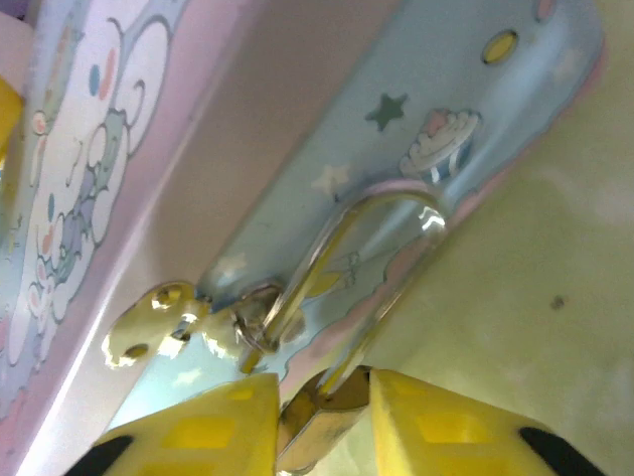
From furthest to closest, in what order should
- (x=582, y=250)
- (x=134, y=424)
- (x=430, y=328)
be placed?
(x=430, y=328), (x=582, y=250), (x=134, y=424)

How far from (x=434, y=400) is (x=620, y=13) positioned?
0.306 feet

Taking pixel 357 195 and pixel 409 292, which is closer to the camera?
pixel 357 195

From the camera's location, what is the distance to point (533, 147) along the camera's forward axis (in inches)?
3.73

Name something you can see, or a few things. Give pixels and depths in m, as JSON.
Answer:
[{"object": "small brass padlock", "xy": [309, 440], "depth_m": 0.101}]

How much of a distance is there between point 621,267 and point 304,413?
0.262ft

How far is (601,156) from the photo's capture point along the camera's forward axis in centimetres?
8.7

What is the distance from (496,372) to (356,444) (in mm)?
54

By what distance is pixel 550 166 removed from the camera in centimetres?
9.4

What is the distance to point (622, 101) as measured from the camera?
8.5 centimetres

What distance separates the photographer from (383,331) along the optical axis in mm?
120

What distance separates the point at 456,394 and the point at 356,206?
4.2 cm

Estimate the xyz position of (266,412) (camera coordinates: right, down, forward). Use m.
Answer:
(-0.010, 0.033, 0.075)

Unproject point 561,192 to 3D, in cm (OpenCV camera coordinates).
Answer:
(5.8, -1.1, 9.2)

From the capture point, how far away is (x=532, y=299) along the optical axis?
0.095 meters

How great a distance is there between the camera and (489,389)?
100 millimetres

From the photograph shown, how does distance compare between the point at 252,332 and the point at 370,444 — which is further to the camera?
the point at 370,444

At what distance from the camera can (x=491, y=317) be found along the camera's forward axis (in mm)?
101
